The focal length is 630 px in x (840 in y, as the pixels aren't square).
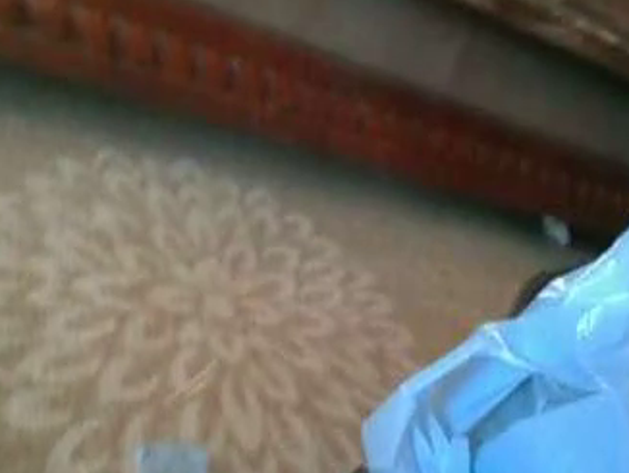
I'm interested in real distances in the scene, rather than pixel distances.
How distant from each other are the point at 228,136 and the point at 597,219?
22.12 inches

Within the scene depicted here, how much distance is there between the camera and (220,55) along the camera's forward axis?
661 millimetres

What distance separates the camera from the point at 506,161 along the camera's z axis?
844 millimetres

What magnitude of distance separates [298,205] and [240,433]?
0.335m

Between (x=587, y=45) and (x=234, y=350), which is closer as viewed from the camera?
(x=234, y=350)

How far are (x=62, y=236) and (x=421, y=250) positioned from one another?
459 millimetres

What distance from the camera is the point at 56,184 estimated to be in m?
0.623

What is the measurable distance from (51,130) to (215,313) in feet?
0.835

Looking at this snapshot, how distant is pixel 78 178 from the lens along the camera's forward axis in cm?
64.3

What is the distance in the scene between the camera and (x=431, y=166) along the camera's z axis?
2.636 feet

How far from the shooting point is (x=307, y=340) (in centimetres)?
61.1

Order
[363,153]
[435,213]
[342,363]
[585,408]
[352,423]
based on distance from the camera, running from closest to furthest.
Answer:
[585,408] → [352,423] → [342,363] → [363,153] → [435,213]

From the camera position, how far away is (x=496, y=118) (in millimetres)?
824

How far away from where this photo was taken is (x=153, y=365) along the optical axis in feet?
1.662

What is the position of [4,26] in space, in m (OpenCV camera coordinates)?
(-0.277, -0.140, 0.580)

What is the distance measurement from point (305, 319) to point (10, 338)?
272 mm

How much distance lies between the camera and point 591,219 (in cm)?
94.4

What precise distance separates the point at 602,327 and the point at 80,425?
0.388 meters

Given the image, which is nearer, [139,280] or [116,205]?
[139,280]

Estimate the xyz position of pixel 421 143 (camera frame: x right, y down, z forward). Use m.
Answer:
(0.134, -0.086, 0.783)

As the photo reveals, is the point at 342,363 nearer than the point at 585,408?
No

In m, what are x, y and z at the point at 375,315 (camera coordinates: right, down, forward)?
(0.068, 0.066, 0.690)

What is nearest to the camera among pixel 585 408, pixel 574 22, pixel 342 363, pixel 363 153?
pixel 585 408
